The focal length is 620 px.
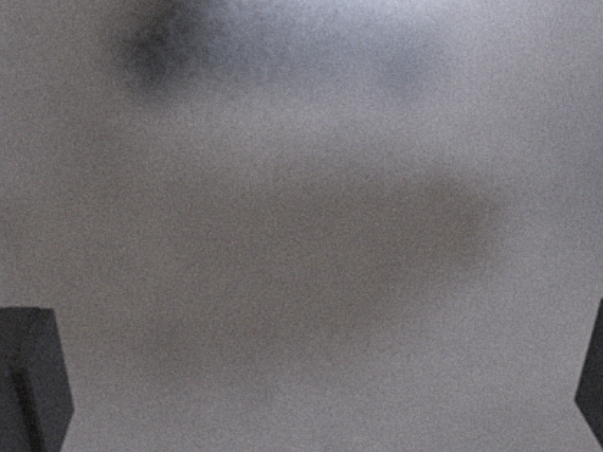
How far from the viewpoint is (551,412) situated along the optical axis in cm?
24.5

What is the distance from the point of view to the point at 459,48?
168mm

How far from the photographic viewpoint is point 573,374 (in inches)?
9.27

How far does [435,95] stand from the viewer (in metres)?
0.175

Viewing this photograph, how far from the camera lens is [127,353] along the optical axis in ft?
0.709

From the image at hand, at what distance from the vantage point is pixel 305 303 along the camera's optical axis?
0.210 meters

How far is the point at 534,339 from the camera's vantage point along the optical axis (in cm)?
22.5

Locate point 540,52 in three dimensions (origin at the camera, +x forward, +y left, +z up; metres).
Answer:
(0.170, -0.065, 0.048)

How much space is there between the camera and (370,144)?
7.14 inches

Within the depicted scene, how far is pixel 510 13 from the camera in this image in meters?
0.164
